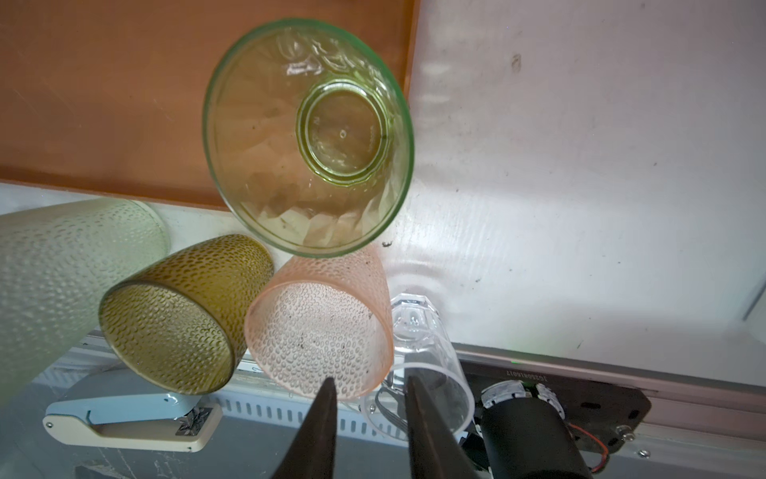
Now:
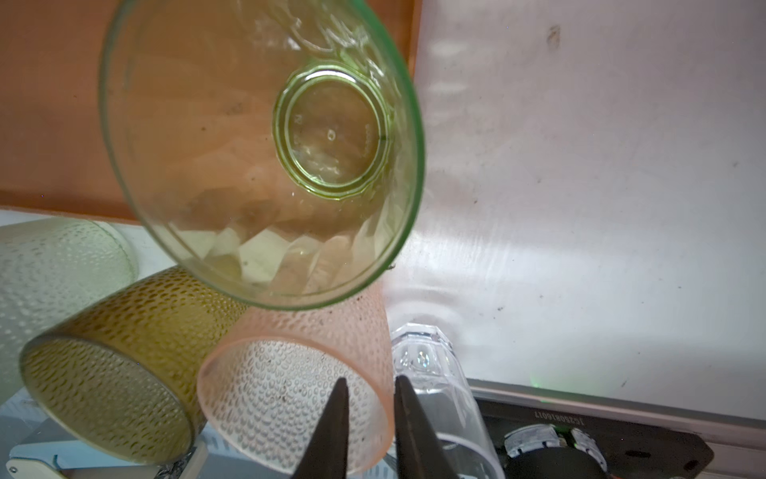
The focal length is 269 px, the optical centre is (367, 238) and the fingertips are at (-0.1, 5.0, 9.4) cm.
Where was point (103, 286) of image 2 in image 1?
[146, 256]
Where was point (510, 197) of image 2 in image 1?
[484, 187]
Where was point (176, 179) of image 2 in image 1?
[236, 164]
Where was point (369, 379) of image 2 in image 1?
[377, 313]
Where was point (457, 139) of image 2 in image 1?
[443, 140]
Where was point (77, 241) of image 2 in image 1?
[126, 217]
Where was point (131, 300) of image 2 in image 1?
[185, 261]
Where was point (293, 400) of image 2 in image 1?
[309, 348]
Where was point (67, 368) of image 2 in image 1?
[139, 309]
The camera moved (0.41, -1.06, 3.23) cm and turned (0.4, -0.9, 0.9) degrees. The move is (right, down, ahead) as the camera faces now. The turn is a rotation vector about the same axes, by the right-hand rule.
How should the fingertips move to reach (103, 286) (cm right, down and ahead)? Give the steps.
Match in image 1: (146, 256)
Lens distortion: small
Corrected for the turn = (146, 256) rotated by (-0.4, 0.9, -0.9) degrees = (153, 261)
Disparity in x = 153 - 103 = 50 px
Pixels from centre = 153 - 367 = -214 px
Depth = (focal length * move right - pixels from centre * move ahead) / disparity = (269 * 0.41 - (-214) * 3.23) / 50 = (110.29 - (-691.22)) / 50 = 801.51 / 50 = 16.0 cm
Right of the camera ≈ -15.7 cm
Down from the camera ≈ 2.7 cm
From the fingertips = (right, down, depth) - fingertips = (-15.7, 2.7, 16.0) - (-0.1, 5.0, 9.4) = (-15.6, -2.3, 6.6) cm
Between the fingers? no
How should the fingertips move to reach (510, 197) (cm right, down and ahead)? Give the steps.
Match in image 1: (484, 187)
Lens distortion: small
Corrected for the turn = (484, 187) rotated by (-0.4, 0.9, -0.9) degrees = (488, 187)
Disparity in x = 488 - 510 = -22 px
Pixels from centre = 488 - 367 = 121 px
Depth = (focal length * move right - pixels from centre * move ahead) / disparity = (269 * 0.41 - 121 * 3.23) / (-22) = (110.29 - 390.83) / (-22) = -280.54 / (-22) = 12.8 cm
Right of the camera ≈ 6.8 cm
Down from the camera ≈ -1.8 cm
From the fingertips = (right, down, depth) - fingertips = (6.8, -1.8, 12.8) - (-0.1, 5.0, 9.4) = (6.9, -6.8, 3.4) cm
Between the fingers? no
